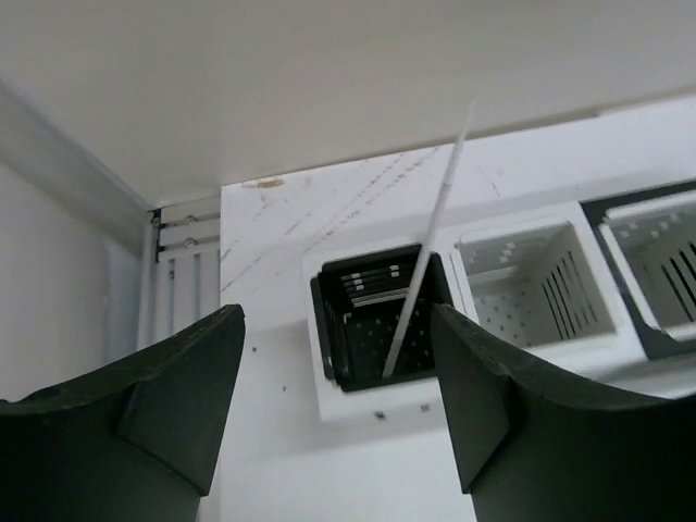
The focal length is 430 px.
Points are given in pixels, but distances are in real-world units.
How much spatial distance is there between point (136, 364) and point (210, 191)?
1.391 ft

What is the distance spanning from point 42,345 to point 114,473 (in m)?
0.419

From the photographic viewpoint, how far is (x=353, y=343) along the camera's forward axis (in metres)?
0.367

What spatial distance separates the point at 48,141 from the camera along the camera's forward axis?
41.9 cm

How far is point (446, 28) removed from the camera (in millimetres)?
336

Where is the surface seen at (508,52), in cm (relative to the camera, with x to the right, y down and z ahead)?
(13.7, -18.6, 36.7)

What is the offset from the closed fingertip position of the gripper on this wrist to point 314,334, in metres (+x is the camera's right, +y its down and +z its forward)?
(-0.017, 0.026, 0.115)

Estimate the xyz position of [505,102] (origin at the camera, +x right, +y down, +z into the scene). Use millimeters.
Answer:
(154, -164, 422)

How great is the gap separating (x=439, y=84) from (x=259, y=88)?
0.162 meters

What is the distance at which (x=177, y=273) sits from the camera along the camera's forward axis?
18.21 inches

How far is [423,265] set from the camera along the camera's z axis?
272mm

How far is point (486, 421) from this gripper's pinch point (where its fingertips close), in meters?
0.072

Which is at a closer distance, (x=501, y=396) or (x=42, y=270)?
(x=501, y=396)

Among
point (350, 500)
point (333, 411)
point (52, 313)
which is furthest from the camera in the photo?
point (52, 313)

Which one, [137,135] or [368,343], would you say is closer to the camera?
[368,343]

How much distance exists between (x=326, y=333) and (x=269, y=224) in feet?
0.722

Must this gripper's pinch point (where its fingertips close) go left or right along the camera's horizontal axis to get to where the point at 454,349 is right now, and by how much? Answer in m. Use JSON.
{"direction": "right", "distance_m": 0.034}

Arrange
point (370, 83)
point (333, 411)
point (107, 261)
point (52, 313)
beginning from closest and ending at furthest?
point (333, 411)
point (370, 83)
point (52, 313)
point (107, 261)

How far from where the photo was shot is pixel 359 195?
451 millimetres

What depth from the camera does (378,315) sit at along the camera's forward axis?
372 mm

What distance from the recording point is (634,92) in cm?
43.5

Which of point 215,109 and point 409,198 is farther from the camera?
point 409,198

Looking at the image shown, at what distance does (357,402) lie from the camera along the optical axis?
24.5cm

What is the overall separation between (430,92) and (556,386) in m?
0.372

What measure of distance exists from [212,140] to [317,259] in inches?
8.16

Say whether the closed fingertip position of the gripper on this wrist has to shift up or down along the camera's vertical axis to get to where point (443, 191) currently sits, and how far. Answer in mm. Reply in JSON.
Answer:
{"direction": "up", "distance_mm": 61}

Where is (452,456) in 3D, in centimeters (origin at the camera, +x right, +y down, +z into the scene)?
(8.2, 15.3, 34.2)
